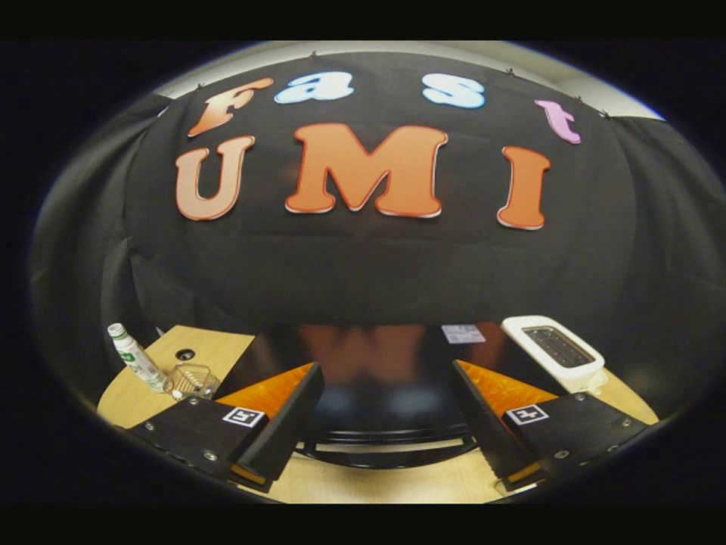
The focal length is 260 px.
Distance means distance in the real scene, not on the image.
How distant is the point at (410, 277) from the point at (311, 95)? Approximately 21.1 in.
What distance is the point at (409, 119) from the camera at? Approximately 19.1 in.
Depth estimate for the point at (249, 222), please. Approximately 23.0 in.
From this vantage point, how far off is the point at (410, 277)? Approximately 23.2 in.
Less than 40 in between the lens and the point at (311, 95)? Yes.
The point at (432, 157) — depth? Approximately 20.0 in.
